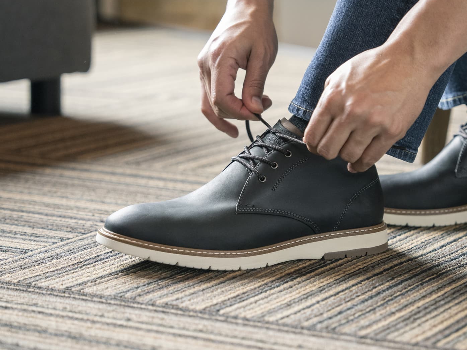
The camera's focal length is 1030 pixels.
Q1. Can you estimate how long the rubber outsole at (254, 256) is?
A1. 0.292m.

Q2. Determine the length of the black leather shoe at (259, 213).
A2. 0.295m.

